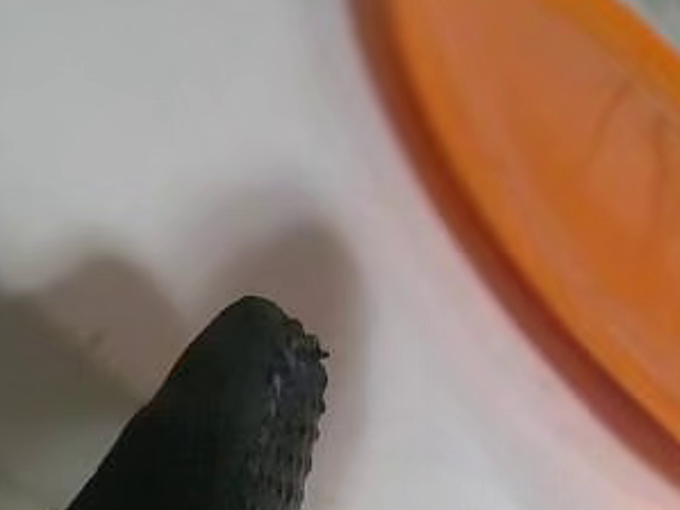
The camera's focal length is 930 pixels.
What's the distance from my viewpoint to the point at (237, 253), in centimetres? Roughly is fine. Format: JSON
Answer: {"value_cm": 18}
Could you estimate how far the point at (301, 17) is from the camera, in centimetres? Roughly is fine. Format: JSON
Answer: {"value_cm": 24}
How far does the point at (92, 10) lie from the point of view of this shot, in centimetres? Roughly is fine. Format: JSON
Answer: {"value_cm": 19}
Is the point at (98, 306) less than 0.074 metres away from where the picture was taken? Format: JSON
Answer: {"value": false}
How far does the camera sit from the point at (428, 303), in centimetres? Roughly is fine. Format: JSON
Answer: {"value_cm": 20}
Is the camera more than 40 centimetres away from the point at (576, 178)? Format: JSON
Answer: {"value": false}
